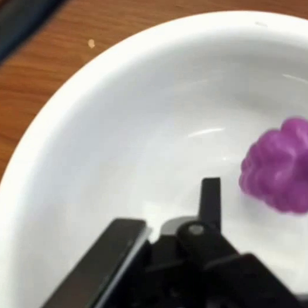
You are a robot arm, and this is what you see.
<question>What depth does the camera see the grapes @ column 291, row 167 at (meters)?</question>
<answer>0.189</answer>
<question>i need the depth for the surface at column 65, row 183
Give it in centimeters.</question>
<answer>21.4</answer>
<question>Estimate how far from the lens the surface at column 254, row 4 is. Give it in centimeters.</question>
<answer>26.4</answer>
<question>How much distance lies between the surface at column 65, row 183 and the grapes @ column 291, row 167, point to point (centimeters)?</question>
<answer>10.7</answer>
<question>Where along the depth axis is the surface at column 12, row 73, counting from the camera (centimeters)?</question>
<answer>28.0</answer>
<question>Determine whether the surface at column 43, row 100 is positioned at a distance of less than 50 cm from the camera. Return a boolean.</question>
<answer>True</answer>
